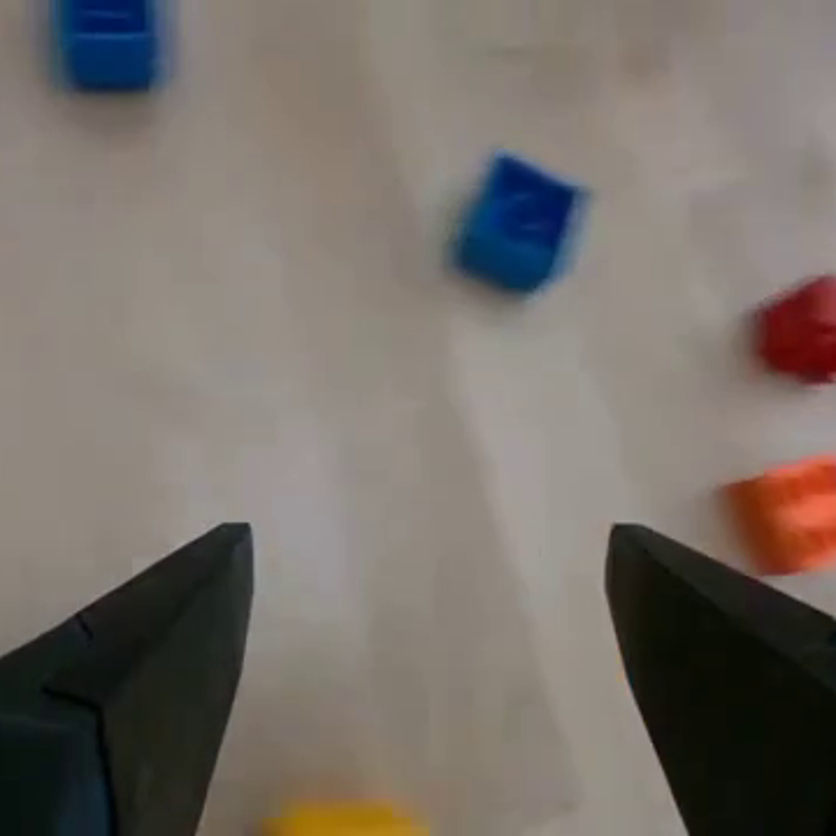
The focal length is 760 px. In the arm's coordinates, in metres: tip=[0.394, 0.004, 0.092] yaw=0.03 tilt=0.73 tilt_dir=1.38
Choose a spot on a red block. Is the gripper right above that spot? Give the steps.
Red block: pixel (832, 326)
Going straight down, the gripper lands at: (328, 614)
Error right in the image ≈ 0.155 m
Error up in the image ≈ 0.088 m
Image right, in the arm's axes = (cos(yaw), sin(yaw)) = (cos(0.03), sin(0.03)) = (1.000, 0.030)
Image up, in the arm's axes = (-sin(yaw), cos(yaw)) = (-0.030, 1.000)
Move = error right × image right + error up × image up = 0.155 × (1.000, 0.030) + 0.088 × (-0.030, 1.000) = (0.152, 0.093) m
New position = tip + move = (0.394, 0.004) + (0.152, 0.093) = (0.546, 0.097) m
Distance to move = √(0.152² + 0.093²) = 0.178 m
Lined up (within 0.02 m)? 0.178 ≥ 0.02, so no
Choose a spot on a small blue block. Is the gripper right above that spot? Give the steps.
Small blue block: pixel (512, 247)
Going straight down, the gripper lands at: (328, 614)
Error right in the image ≈ 0.050 m
Error up in the image ≈ 0.107 m
Image right, in the arm's axes = (cos(yaw), sin(yaw)) = (cos(0.03), sin(0.03)) = (1.000, 0.030)
Image up, in the arm's axes = (-sin(yaw), cos(yaw)) = (-0.030, 1.000)
Move = error right × image right + error up × image up = 0.050 × (1.000, 0.030) + 0.107 × (-0.030, 1.000) = (0.047, 0.108) m
New position = tip + move = (0.394, 0.004) + (0.047, 0.108) = (0.441, 0.112) m
Distance to move = √(0.047² + 0.108²) = 0.118 m
Lined up (within 0.02 m)? 0.118 ≥ 0.02, so no
